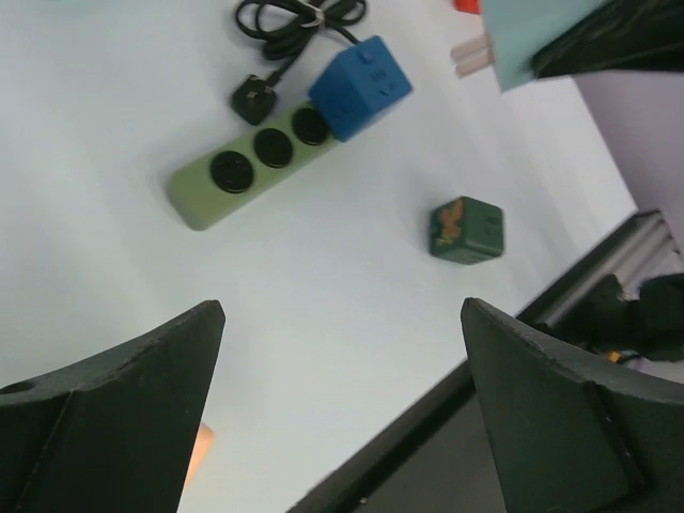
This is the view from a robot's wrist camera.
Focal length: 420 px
1. If your eyes travel down the frame, which of the dark green cube adapter or the plug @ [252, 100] is the final one they meet?
The dark green cube adapter
2. Which direction should the blue cube @ [364, 80] be nudged, left or right, to bring it sideways toward the plug in the picture?
Left
3. Approaching the plug to sweep it over to the dark green cube adapter: come at it from the right or left, in camera terms?
Left
